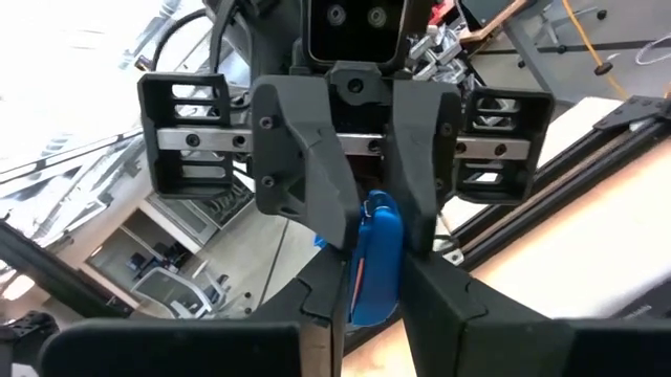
Going by depth from the camera, is pixel (246,306) the nearer one relative to pixel (460,38)? Yes or no? no
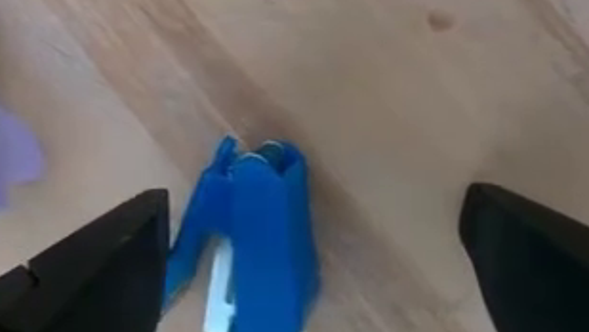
Going by depth from the camera, is pixel (551,237) the nearer one relative to pixel (67,84)? Yes or no? yes
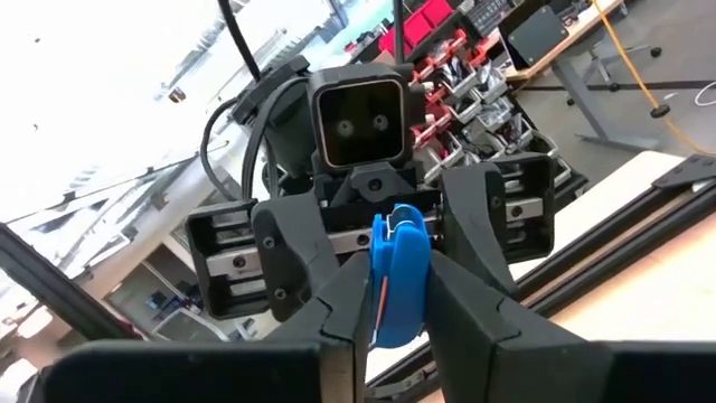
Going by depth from the camera, is pixel (545,48) the nearer one relative to pixel (354,363)? Yes or no? no
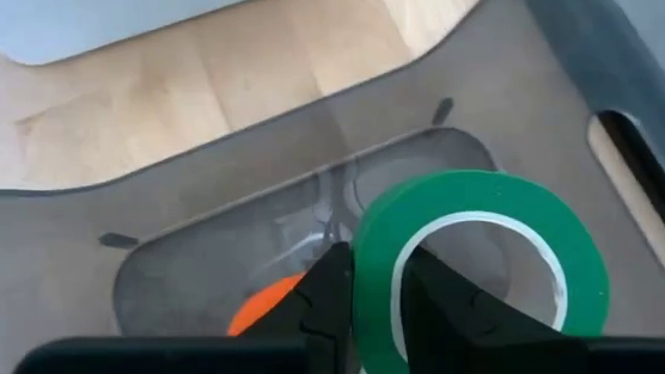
Going by depth from the camera, is pixel (352,284) the nearer one relative to pixel (29,198)? Yes or no? yes
